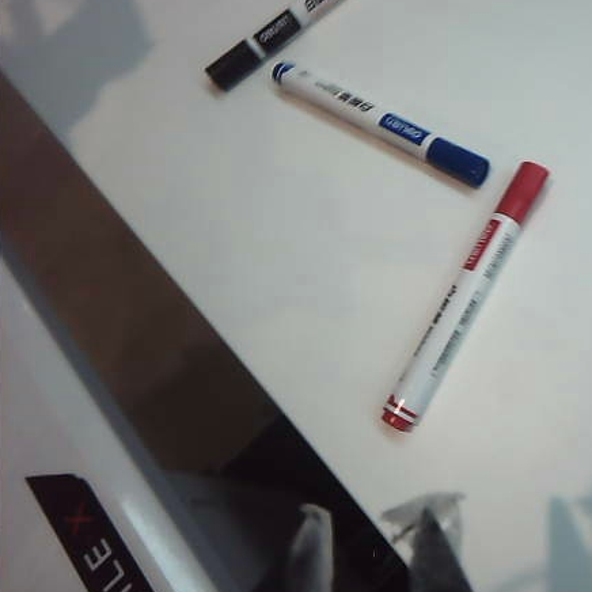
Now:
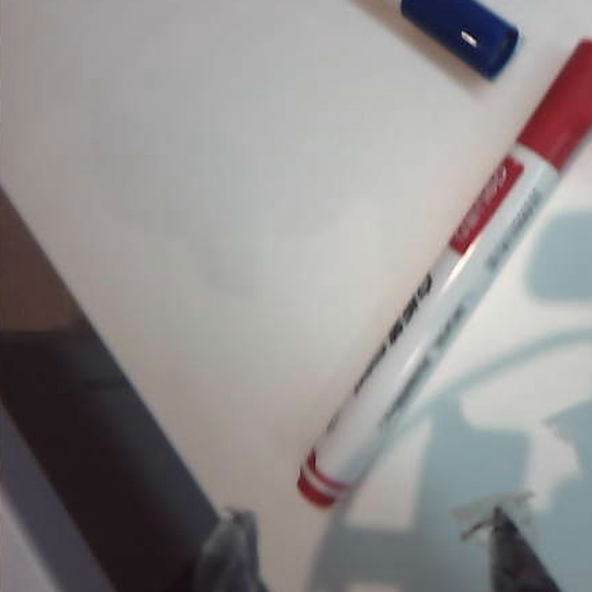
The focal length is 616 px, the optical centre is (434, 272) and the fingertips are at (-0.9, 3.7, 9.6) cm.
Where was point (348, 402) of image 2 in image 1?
[411, 362]
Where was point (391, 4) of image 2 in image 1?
[419, 155]
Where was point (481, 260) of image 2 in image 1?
[482, 273]
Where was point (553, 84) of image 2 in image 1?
[510, 183]
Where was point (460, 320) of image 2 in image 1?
[475, 308]
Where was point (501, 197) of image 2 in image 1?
[490, 239]
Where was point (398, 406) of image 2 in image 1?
[441, 362]
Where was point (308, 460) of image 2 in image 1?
[389, 401]
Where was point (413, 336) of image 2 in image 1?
[447, 319]
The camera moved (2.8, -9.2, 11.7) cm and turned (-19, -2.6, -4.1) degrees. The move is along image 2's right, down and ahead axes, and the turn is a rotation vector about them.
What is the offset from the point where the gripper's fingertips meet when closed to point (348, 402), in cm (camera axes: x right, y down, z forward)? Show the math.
Same point in image 1: (411, 362)
Lens distortion: small
Without the rotation = (411, 362) rotated by (19, 2.6, 4.1) degrees = (440, 155)
Shift in y = 155 − 402 = -247 px
Pixels from centre = 155 − 272 = -117 px
Depth = (focal length × move down − pixels from centre × move ahead) ÷ shift = (616 × (-9.2) − (-117) × 11.7) ÷ (-247) = (-5667.2 − (-1368.9)) ÷ (-247) = -4298.3 ÷ (-247) = 17.4 cm
Right of the camera = (x − centre x) × depth ÷ focal length = (348 − 434) × 17.4 ÷ 616 = -2.4 cm
Down from the camera = (y − centre y) × depth ÷ focal length = (402 − 272) × 17.4 ÷ 616 = 3.7 cm
From the fingertips = (right, down, depth) − fingertips = (-2.4, 3.7, 17.4) − (-0.9, 3.7, 9.6) = (-1.5, 0.0, 7.8) cm
Would the fingertips close on that exact spot? no
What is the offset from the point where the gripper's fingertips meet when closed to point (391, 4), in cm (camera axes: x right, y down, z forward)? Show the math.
Same point in image 1: (419, 155)
Lens distortion: small
Without the rotation = (419, 155) rotated by (19, 2.6, 4.1) degrees = (465, -80)
Shift in y = -80 − 4 = -84 px
Pixels from centre = -80 − 272 = -352 px
Depth = (focal length × move down − pixels from centre × move ahead) ÷ shift = (616 × (-9.2) − (-352) × 11.7) ÷ (-84) = (-5667.2 − (-4118.4)) ÷ (-84) = -1548.8 ÷ (-84) = 18.4 cm
Right of the camera = (x − centre x) × depth ÷ focal length = (391 − 434) × 18.4 ÷ 616 = -1.3 cm
Down from the camera = (y − centre y) × depth ÷ focal length = (4 − 272) × 18.4 ÷ 616 = -8.0 cm
From the fingertips = (right, down, depth) − fingertips = (-1.3, -8.0, 18.4) − (-0.9, 3.7, 9.6) = (-0.4, -11.7, 8.8) cm
Would the fingertips close on that exact spot? no
